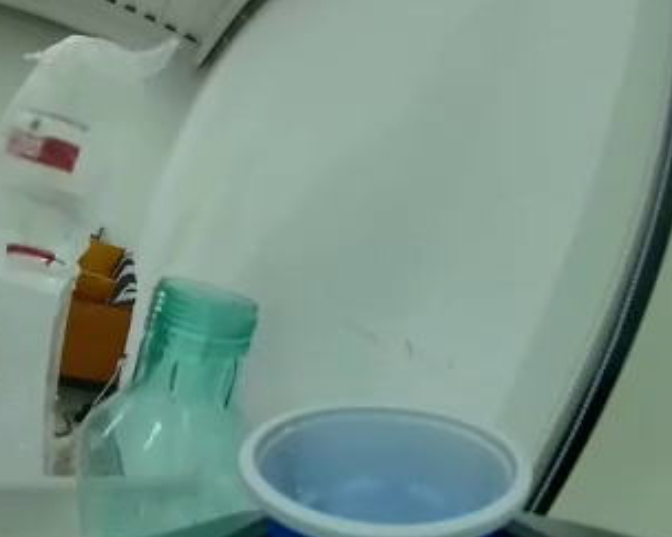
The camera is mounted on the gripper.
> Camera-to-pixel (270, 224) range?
The depth is 47.2 cm.
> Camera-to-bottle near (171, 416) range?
The depth is 16.9 cm.
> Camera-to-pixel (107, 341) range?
The depth is 160.7 cm.
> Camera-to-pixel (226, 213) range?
The depth is 67.8 cm.
